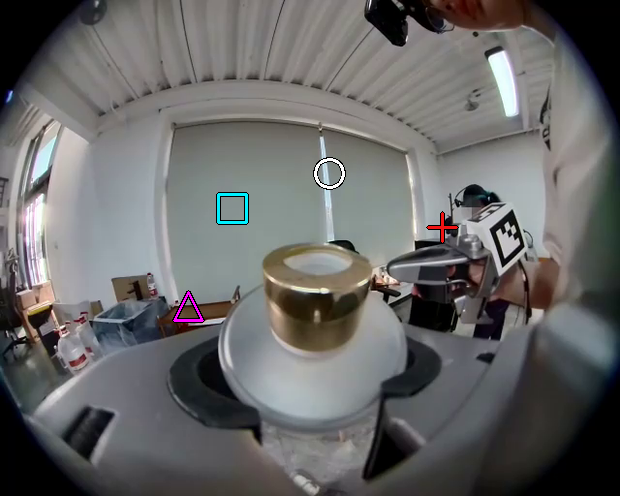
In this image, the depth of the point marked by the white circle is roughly one hundred seventy-seven centimetres.
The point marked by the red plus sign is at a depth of two hundred forty-nine centimetres.
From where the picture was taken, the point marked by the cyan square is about one hundred forty-two centimetres away.
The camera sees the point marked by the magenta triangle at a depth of one hundred thirteen centimetres.
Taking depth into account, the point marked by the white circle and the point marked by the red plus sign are two hundred seventy-one centimetres apart.
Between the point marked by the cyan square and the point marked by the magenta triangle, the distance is one hundred ten centimetres.
